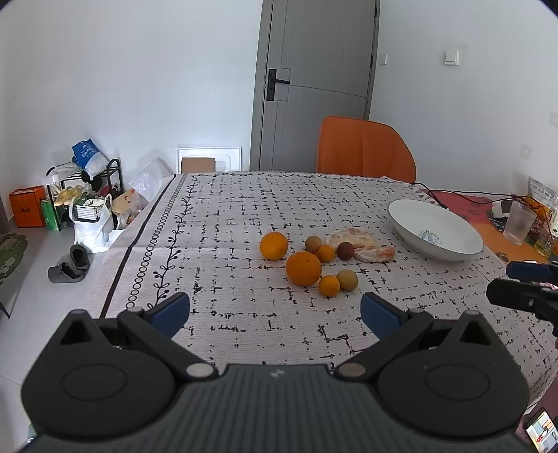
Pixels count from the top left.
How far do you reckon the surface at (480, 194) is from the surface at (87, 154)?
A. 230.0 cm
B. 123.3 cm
A
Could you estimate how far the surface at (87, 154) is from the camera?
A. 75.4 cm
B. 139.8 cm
B
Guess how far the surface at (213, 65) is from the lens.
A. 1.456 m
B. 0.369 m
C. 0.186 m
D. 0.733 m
A
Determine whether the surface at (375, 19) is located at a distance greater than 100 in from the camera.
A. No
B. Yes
A
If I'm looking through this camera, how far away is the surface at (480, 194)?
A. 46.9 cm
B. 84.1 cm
B
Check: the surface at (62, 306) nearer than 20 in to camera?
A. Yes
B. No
B
